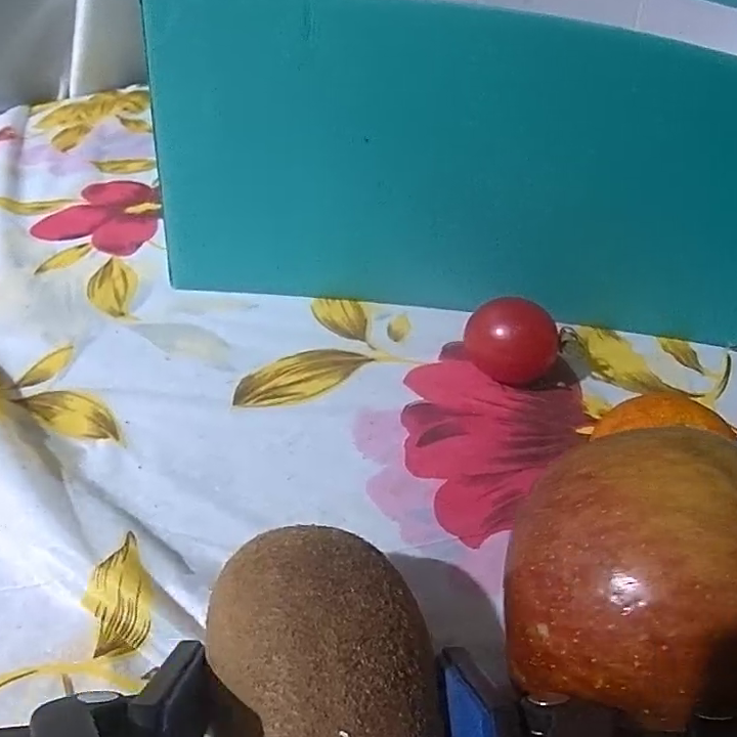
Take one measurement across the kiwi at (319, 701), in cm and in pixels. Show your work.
True size ≈ 3.8 cm
Endpoints: (216, 720), (435, 680)
Apparent size = √((435 − 216)² + (720 − 680)²) = 223 px
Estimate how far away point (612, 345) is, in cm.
25.1
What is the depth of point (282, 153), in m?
0.224
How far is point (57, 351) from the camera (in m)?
0.245
